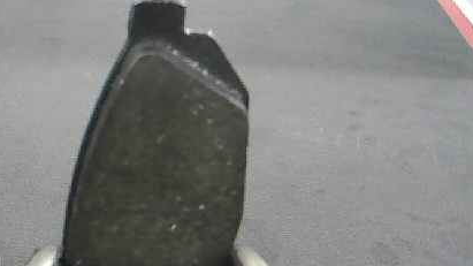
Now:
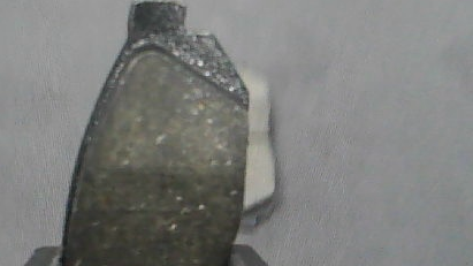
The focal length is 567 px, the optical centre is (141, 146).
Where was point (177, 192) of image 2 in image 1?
moved
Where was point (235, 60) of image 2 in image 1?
hidden
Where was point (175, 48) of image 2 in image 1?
moved
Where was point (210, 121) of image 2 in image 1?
moved
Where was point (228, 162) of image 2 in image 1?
moved
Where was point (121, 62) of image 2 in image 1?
moved
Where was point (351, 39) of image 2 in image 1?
[288, 230]
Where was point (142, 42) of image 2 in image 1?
moved
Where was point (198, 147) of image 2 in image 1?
moved
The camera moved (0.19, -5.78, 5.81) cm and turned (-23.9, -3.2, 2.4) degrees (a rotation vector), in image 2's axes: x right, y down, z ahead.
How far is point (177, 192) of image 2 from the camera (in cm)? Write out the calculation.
In image 1: it moved, so can't triangulate
Depth by eye ≈ 11.3 cm
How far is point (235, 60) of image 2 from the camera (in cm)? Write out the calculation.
In image 1: hidden, so can't triangulate
Depth by eye ≈ 39.2 cm
